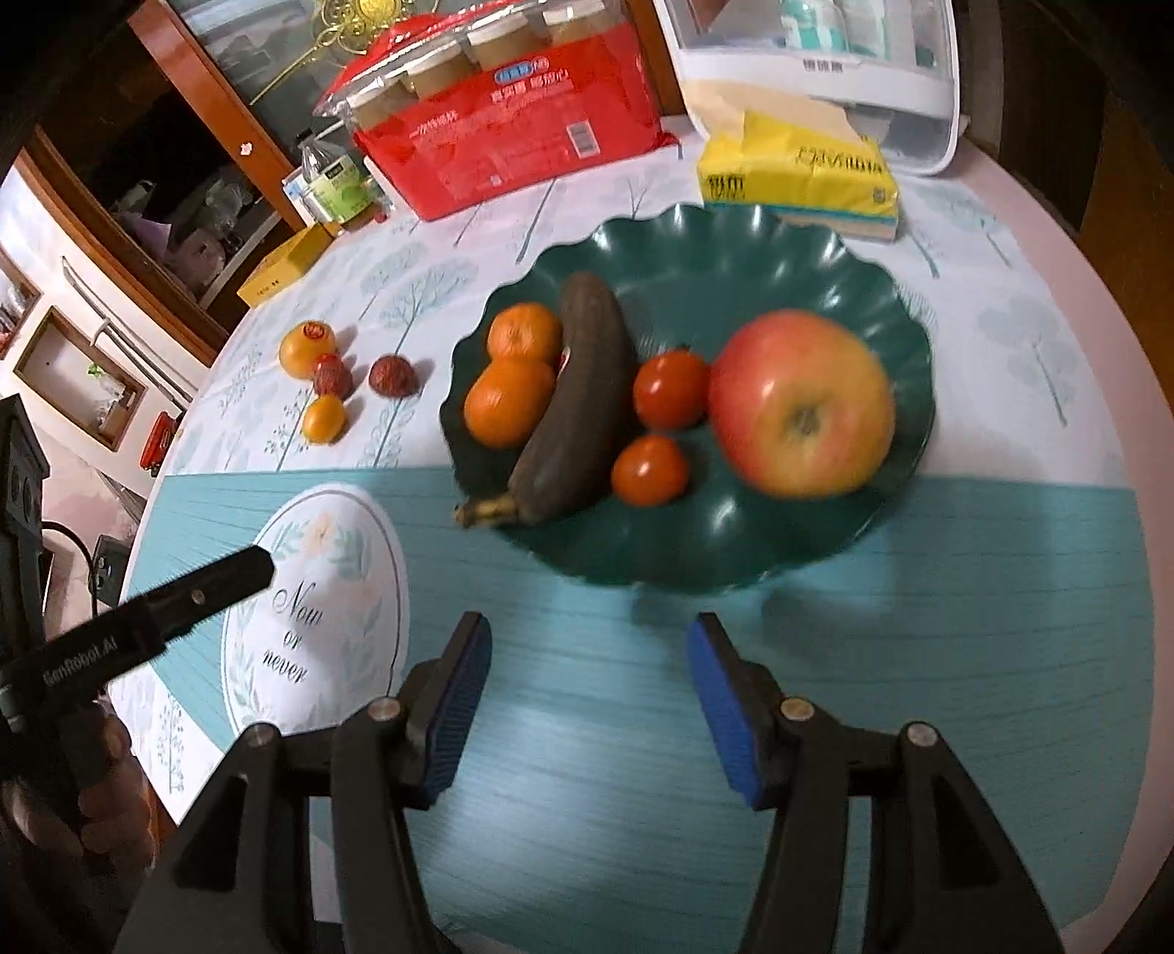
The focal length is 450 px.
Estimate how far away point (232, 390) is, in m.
0.433
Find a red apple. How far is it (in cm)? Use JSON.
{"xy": [800, 398], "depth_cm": 12.8}
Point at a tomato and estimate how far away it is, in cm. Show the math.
Pixel: (650, 475)
Edges: (613, 490), (683, 455)
Size in the image = sqrt((683 - 613)^2 + (490 - 455)^2) = 78 px
Physical size ≈ 3.0 cm
Depth = focal length * physical size / size in the image = 450 * 3.0 / 78 = 17.3 cm
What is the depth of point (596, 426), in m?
0.178
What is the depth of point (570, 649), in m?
0.175
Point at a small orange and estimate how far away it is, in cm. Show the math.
Pixel: (507, 402)
Edges: (482, 443), (532, 360)
Size in the image = sqrt((532 - 482)^2 + (443 - 360)^2) = 97 px
Physical size ≈ 4.3 cm
Depth = focal length * physical size / size in the image = 450 * 4.3 / 97 = 19.9 cm
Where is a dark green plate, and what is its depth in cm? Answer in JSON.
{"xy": [690, 273], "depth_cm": 23.6}
